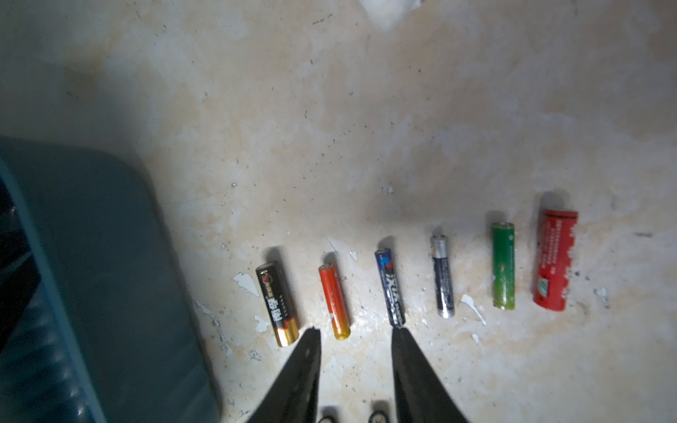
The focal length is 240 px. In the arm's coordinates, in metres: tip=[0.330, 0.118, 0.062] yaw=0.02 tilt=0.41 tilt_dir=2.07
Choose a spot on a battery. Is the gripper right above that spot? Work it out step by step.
Battery: pixel (328, 269)
Spot straight below the gripper: (370, 286)
Error right in the picture ≈ -0.025 m
Error up in the picture ≈ 0.012 m
Picture right, in the arm's axes = (cos(yaw), sin(yaw)) = (cos(0.02), sin(0.02)) = (1.000, 0.020)
Picture up, in the arm's axes = (-sin(yaw), cos(yaw)) = (-0.020, 1.000)
Move = error right * picture right + error up * picture up = -0.025 * (1.000, 0.020) + 0.012 * (-0.020, 1.000) = (-0.025, 0.011) m
New position = tip + move = (0.330, 0.118) + (-0.025, 0.011) = (0.305, 0.129) m
Distance to move = sqrt((-0.025)^2 + 0.011^2) = 0.027 m
Lined up (within 0.02 m)? 0.027 >= 0.02, so no
